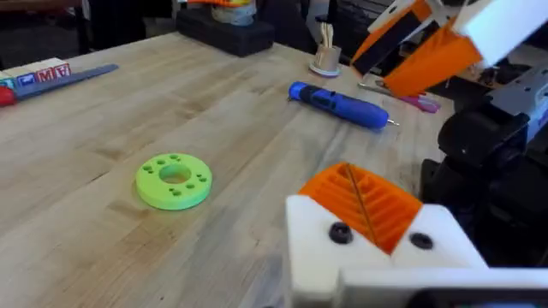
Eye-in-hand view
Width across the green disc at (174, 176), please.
86 millimetres.
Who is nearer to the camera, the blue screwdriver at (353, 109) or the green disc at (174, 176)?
The green disc.
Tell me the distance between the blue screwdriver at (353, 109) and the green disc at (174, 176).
367 millimetres.
